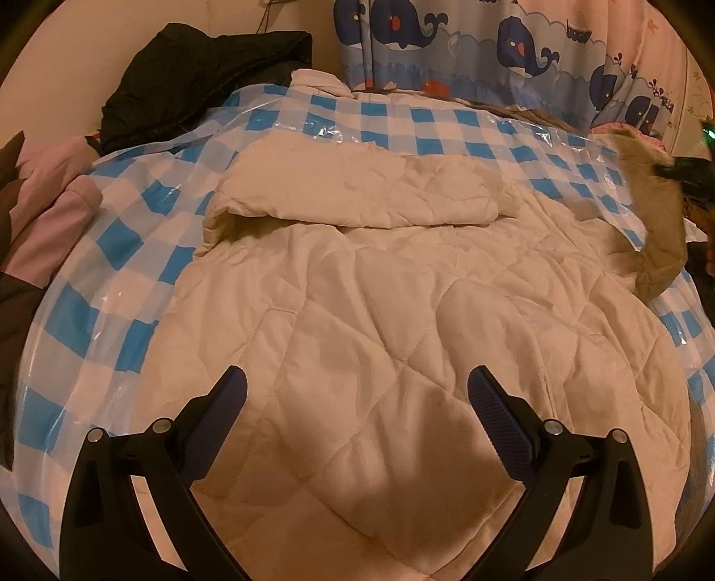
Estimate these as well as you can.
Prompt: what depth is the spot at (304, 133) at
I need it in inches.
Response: 17.1

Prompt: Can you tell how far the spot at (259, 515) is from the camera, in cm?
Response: 11.1

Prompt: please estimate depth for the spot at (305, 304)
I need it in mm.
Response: 207

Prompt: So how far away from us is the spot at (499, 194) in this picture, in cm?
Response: 31.7

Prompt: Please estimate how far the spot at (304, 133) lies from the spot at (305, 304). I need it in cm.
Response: 37.5

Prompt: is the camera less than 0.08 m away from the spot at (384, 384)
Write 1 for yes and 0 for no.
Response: 0

